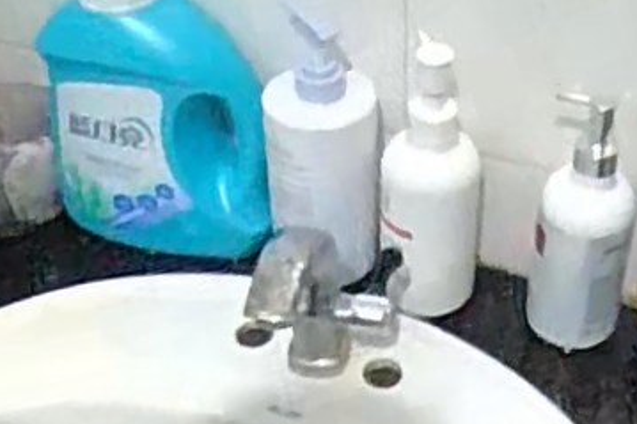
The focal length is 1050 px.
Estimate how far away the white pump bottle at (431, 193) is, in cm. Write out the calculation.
Edge pixels: (424, 33), (424, 319)
Physical size ≈ 20.3 cm
Size in the image = 319 - 33 = 286 px
Distance from the camera = focal length * physical size / size in the image = 1050 * 20.3 / 286 = 74.5 cm
